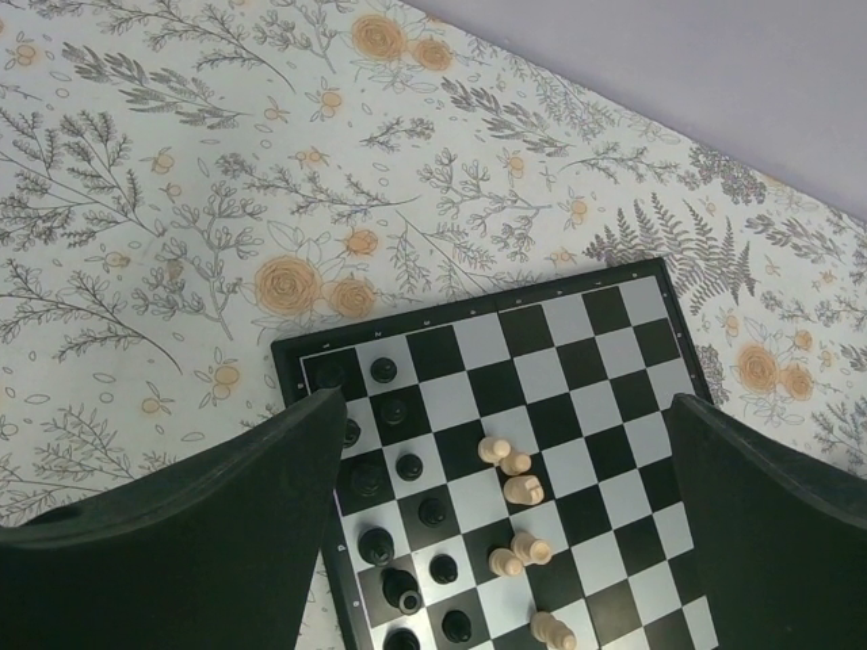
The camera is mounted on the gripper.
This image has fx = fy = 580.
The left/right displacement of the tan pawn at pixel column 504, row 565 relative to the tool tip is 5 millimetres to the left.
In the pointing direction, the distance still to close between the jaws and the tan pawn at pixel column 504, row 565 is 30 millimetres.
The along-axis distance from the fingertips to the flowery table cover at pixel column 245, row 172 works out to 237 millimetres.
To be in line with the board at pixel column 549, row 364, the fingertips should slide 23 millimetres to the right.
